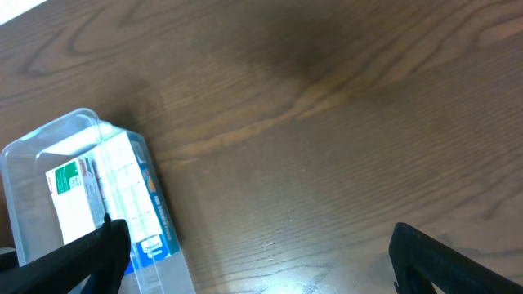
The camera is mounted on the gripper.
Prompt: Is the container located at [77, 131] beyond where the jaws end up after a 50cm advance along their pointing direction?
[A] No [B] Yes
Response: A

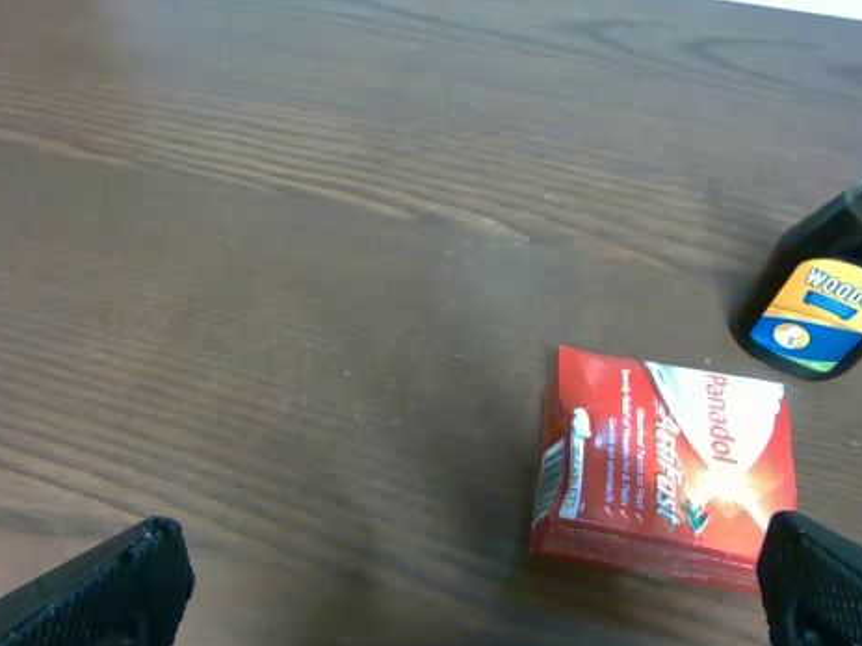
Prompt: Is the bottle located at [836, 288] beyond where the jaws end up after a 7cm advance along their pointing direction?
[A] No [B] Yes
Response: B

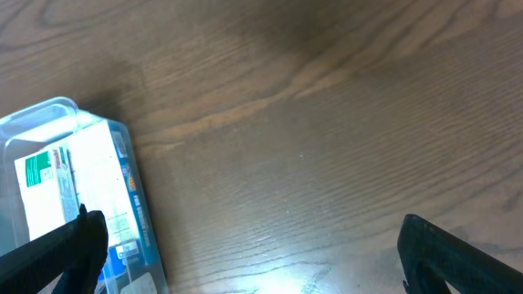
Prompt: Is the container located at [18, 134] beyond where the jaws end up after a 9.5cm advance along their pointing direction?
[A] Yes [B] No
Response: A

